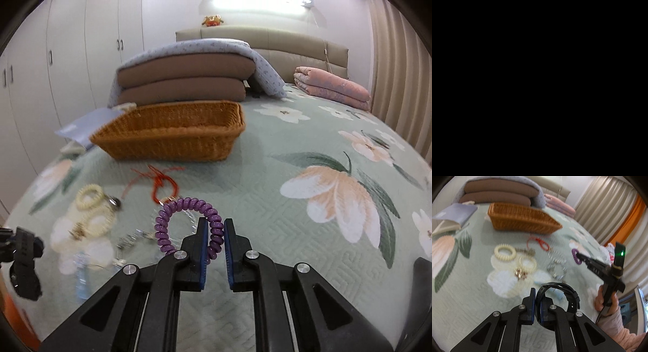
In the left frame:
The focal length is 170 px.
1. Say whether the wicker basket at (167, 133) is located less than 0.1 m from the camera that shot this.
no
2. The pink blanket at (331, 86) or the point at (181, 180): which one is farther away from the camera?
the pink blanket at (331, 86)
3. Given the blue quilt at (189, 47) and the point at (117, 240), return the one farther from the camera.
the blue quilt at (189, 47)
